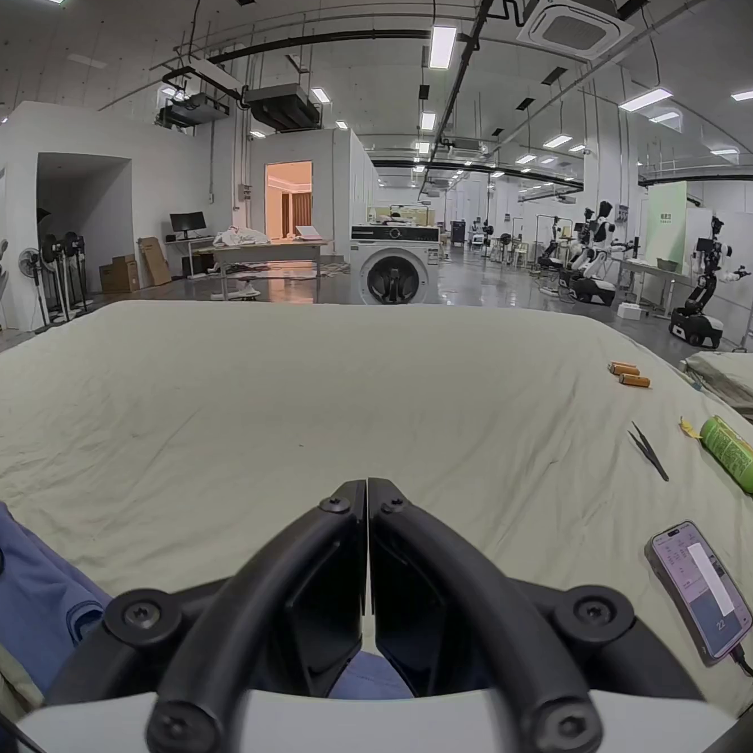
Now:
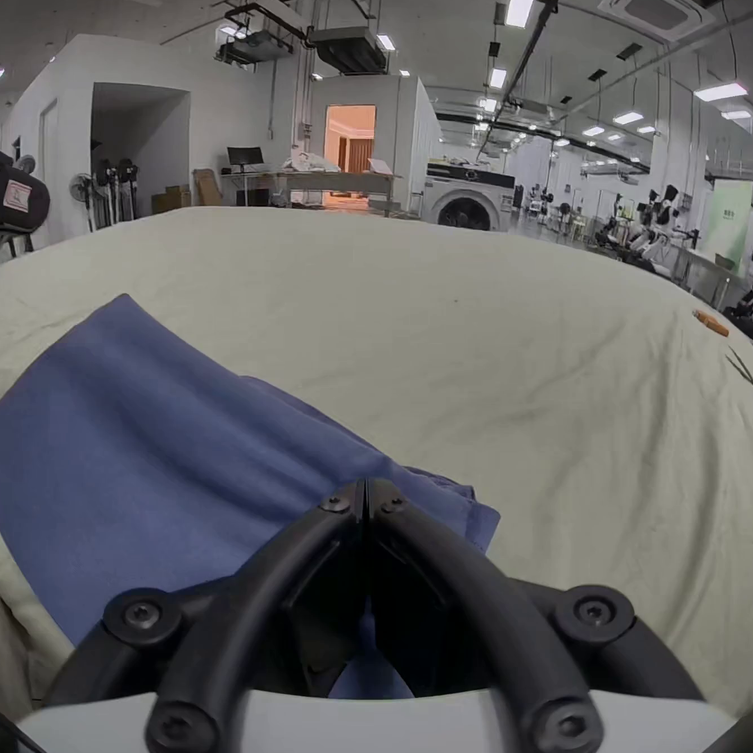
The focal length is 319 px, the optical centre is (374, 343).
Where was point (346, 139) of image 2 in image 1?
[287, 194]
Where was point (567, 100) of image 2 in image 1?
[498, 132]
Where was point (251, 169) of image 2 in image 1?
[194, 235]
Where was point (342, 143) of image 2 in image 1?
[284, 198]
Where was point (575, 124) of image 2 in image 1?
[507, 154]
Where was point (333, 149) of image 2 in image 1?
[275, 205]
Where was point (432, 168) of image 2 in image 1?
[356, 231]
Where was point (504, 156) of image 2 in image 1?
[443, 194]
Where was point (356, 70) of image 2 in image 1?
[291, 127]
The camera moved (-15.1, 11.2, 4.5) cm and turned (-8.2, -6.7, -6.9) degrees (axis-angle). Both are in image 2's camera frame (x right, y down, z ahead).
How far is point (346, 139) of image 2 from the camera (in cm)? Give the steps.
Same point in image 1: (287, 194)
Lens distortion: too large to triangulate
Estimated depth ≈ 624.1 cm
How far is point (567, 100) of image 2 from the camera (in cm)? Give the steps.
Same point in image 1: (498, 132)
Lens distortion: too large to triangulate
Estimated depth ≈ 574.2 cm
